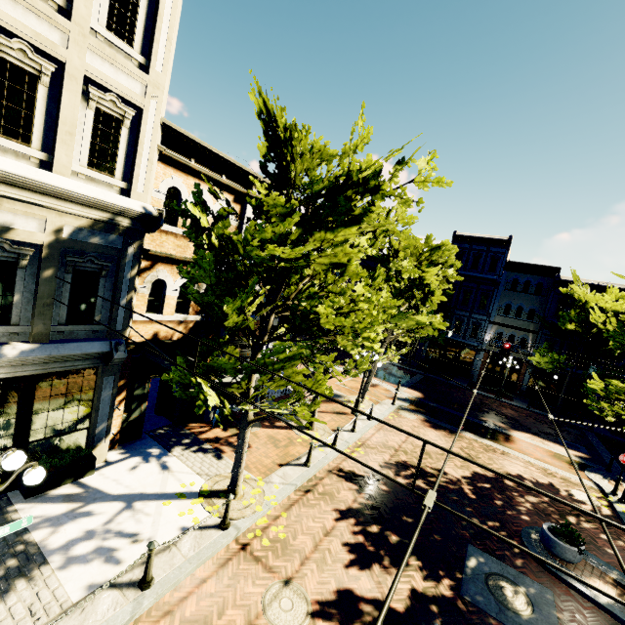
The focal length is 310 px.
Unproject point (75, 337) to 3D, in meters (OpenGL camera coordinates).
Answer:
(-6.01, -0.63, -7.93)

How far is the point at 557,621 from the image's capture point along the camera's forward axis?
291 inches

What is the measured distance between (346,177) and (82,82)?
6.06 metres

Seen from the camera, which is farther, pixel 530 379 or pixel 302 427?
pixel 530 379

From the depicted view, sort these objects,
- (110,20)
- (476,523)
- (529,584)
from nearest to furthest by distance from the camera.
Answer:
(476,523) → (110,20) → (529,584)

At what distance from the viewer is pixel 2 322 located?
6.70 meters

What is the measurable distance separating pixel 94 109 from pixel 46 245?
326 cm

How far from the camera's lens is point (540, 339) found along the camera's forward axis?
28500 millimetres

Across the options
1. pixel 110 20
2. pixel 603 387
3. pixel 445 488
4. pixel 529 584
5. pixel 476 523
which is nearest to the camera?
pixel 476 523

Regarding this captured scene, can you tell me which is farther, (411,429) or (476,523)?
(411,429)

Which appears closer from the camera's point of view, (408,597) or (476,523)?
(476,523)

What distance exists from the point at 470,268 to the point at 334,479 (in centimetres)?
2802

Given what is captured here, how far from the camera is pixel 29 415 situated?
744cm

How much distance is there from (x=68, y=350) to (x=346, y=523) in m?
8.70

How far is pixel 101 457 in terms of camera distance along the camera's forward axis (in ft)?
29.6

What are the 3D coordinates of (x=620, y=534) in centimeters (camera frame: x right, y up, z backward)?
(1122, -809, -1138)

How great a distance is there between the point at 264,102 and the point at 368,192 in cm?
293

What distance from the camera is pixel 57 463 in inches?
308

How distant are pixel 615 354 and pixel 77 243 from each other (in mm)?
30338

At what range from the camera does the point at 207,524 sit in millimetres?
7781

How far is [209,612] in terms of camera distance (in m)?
6.00

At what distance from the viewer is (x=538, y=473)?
14789mm

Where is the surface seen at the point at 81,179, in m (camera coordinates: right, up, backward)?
(-5.36, 3.09, -7.25)
